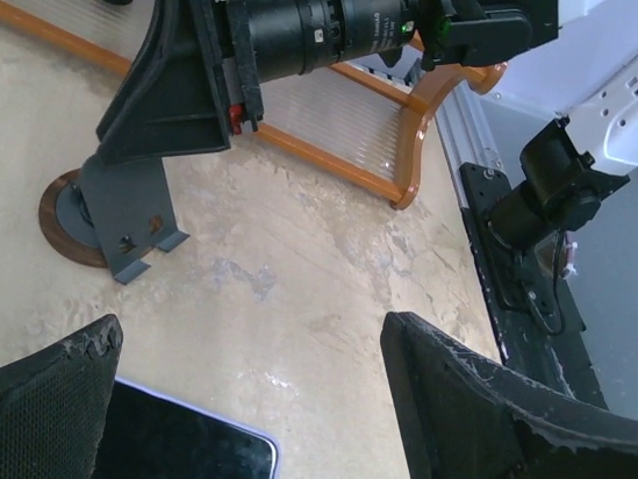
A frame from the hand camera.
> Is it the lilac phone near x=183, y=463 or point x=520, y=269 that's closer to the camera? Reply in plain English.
Measured from the camera, the closer of the lilac phone near x=183, y=463 and point x=520, y=269 is the lilac phone near x=183, y=463.
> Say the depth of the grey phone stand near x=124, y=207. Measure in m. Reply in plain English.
The depth of the grey phone stand near x=124, y=207 is 0.342 meters.
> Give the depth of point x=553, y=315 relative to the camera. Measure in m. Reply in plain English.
The image puts point x=553, y=315 at a depth of 0.550 meters.
